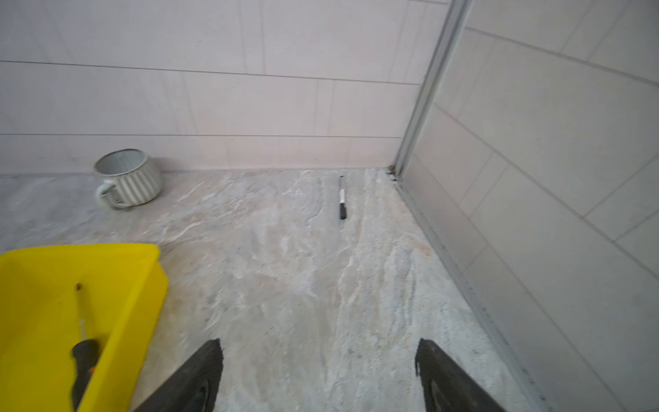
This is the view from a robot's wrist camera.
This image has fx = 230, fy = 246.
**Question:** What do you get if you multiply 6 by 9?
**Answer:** 54

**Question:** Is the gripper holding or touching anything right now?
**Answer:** No, it's empty.

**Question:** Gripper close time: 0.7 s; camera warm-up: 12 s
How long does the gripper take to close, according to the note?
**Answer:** 0.7 s

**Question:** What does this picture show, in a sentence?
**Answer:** It shows a robot gripper's view of a marbled counter with a yellow bin, a ribbed mug and a slim dark-ended object in a tiled corner.

**Question:** Give the depth of point (145,302) relative to the camera.
**Answer:** 28.2 cm

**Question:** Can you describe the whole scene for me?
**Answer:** A pale, marbled countertop sits in a corner between light-coloured tiled walls. A yellow bin with a dark-handled tool inside is on the left, with a ribbed grey-white mug behind it, and a thin object with a dark end lies near the back wall. Two dark gripper fingers reach in from the bottom of the view.

